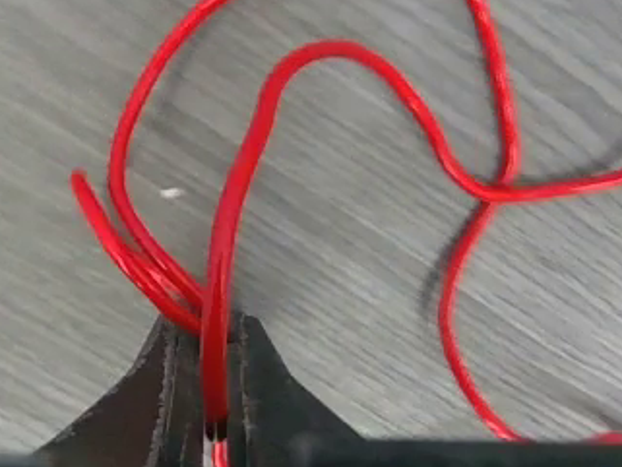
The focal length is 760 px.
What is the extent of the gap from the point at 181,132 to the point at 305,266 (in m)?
0.036

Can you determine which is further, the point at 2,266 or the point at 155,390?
the point at 2,266

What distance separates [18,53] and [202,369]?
67 millimetres

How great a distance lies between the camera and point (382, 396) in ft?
0.535

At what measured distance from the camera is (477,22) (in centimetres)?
14.2

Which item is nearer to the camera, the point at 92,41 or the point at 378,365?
the point at 92,41

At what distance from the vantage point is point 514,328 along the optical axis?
0.534ft

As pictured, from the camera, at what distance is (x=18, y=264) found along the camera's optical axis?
0.468 feet

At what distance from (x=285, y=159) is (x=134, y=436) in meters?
0.073

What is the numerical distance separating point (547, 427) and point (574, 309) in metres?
0.028

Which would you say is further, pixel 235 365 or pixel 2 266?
pixel 2 266

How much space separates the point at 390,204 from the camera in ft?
0.494

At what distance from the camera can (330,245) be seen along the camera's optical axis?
151 mm

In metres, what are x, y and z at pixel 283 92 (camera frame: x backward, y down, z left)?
(-0.141, -0.026, 0.005)

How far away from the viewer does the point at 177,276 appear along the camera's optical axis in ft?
0.478

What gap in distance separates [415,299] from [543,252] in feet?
0.089

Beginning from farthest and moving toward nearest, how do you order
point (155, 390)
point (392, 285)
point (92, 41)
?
point (392, 285), point (92, 41), point (155, 390)

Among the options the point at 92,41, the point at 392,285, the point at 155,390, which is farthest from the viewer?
the point at 392,285

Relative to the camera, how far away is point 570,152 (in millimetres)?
153

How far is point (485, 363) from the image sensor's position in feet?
0.539

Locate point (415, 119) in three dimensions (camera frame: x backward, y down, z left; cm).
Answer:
(-14.6, -2.2, -1.9)

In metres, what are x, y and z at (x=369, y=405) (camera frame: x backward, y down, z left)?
(-0.163, 0.037, -0.012)

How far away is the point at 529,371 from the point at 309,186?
0.063m
